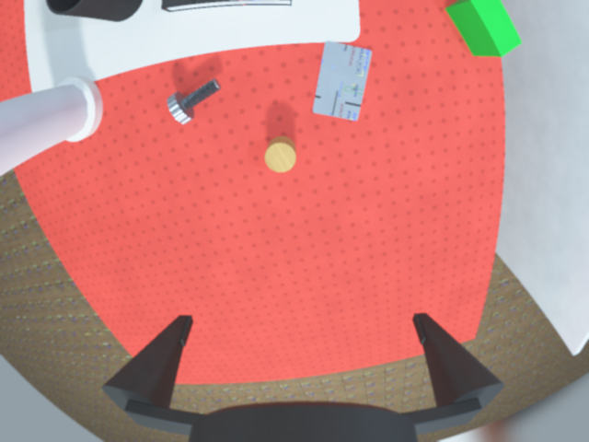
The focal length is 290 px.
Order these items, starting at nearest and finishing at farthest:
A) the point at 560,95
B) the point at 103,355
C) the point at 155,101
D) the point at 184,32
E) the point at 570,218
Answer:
the point at 184,32 < the point at 155,101 < the point at 560,95 < the point at 570,218 < the point at 103,355

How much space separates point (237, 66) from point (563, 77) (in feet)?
1.826

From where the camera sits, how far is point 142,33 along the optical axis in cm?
27.0

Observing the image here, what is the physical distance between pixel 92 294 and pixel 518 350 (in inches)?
111.53

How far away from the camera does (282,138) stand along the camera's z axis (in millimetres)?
327

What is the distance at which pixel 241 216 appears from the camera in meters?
0.391

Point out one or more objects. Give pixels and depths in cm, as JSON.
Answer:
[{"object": "bolt", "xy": [186, 104], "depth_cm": 29.4}, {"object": "cylinder", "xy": [281, 154], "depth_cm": 31.5}, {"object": "block", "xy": [484, 27], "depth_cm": 21.5}, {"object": "card", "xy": [341, 80], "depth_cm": 30.4}]

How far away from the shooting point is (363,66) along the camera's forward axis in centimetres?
29.5

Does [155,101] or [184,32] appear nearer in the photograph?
[184,32]

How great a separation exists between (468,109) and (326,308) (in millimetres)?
370

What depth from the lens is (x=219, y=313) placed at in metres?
0.483

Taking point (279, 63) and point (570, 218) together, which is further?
point (570, 218)

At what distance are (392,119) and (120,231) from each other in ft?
1.380

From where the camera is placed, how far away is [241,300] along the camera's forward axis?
1.530 ft

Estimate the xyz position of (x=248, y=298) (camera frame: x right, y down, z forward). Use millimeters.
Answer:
(-74, 126, 464)

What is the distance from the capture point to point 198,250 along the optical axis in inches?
16.47

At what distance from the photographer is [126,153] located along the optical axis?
345 millimetres

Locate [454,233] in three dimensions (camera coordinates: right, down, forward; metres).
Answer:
(0.242, 0.019, 0.402)
